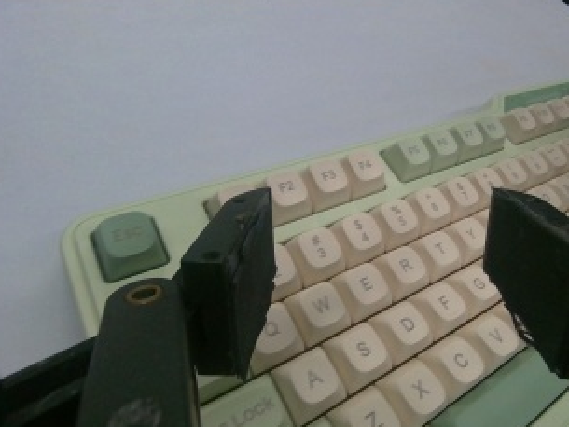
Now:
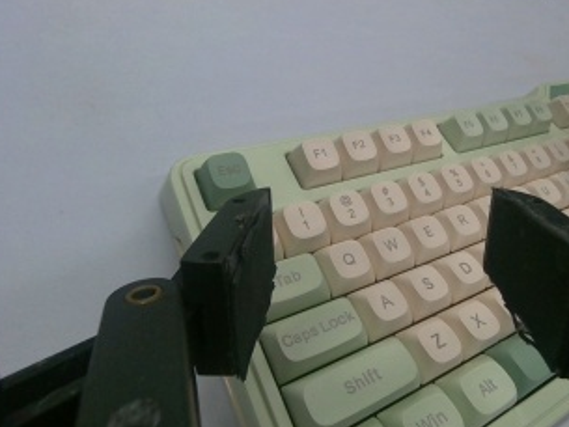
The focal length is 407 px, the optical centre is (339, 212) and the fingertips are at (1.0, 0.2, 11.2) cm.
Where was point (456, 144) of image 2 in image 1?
[400, 173]
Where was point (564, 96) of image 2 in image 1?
[517, 109]
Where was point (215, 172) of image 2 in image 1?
[110, 238]
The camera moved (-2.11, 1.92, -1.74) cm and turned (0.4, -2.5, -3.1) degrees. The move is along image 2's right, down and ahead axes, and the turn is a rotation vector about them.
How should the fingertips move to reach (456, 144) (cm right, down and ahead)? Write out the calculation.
Match in image 1: (400, 173)
Lens distortion: small
With the camera's turn undone = (400, 173) rotated by (-0.4, 2.5, 3.1) degrees = (420, 179)
Disparity in x = 420 − 456 = -36 px
Pixels from centre = 420 − 339 = 81 px
Depth = (focal length × move right − pixels from centre × move ahead) ÷ disparity = (407 × (-2.11) − 81 × (-1.74)) ÷ (-36) = (-858.77 − (-140.94)) ÷ (-36) = -717.83 ÷ (-36) = 19.9 cm
Right of the camera = (x − centre x) × depth ÷ focal length = (456 − 339) × 19.9 ÷ 407 = 5.7 cm
Down from the camera = (y − centre y) × depth ÷ focal length = (144 − 212) × 19.9 ÷ 407 = -3.3 cm
Offset = (right, down, depth) − fingertips = (5.7, -3.3, 19.9) − (1.0, 0.2, 11.2) = (4.7, -3.5, 8.7) cm
Would closing now pinch that exact spot? no
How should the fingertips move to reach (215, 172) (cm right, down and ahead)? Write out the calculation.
Match in image 1: (110, 238)
Lens distortion: small
With the camera's turn undone = (110, 238) rotated by (-0.4, 2.5, 3.1) degrees = (132, 229)
Disparity in x = 132 − 215 = -83 px
Pixels from centre = 132 − 339 = -207 px
Depth = (focal length × move right − pixels from centre × move ahead) ÷ disparity = (407 × (-2.11) − (-207) × (-1.74)) ÷ (-83) = (-858.77 − 360.18) ÷ (-83) = -1218.95 ÷ (-83) = 14.7 cm
Right of the camera = (x − centre x) × depth ÷ focal length = (215 − 339) × 14.7 ÷ 407 = -4.5 cm
Down from the camera = (y − centre y) × depth ÷ focal length = (172 − 212) × 14.7 ÷ 407 = -1.4 cm
Offset = (right, down, depth) − fingertips = (-4.5, -1.4, 14.7) − (1.0, 0.2, 11.2) = (-5.5, -1.6, 3.5) cm
Would closing now pinch that exact spot? no
